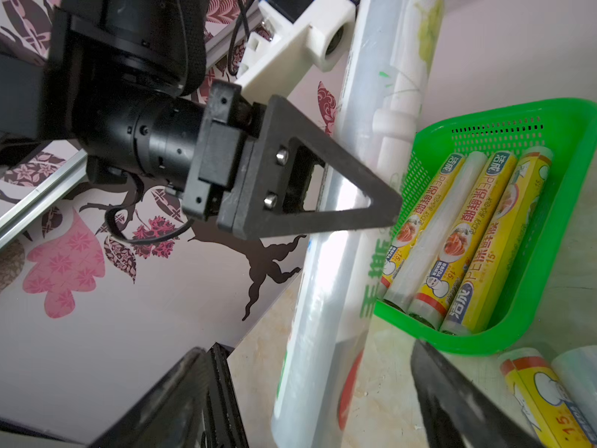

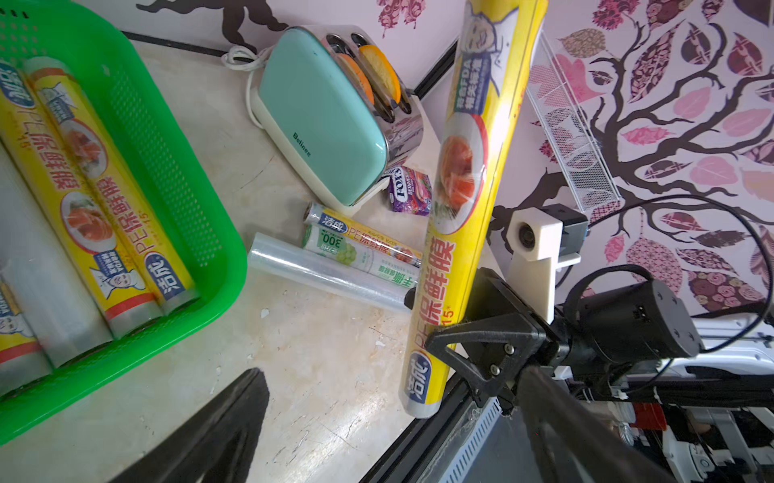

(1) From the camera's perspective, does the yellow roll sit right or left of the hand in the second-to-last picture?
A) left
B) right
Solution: B) right
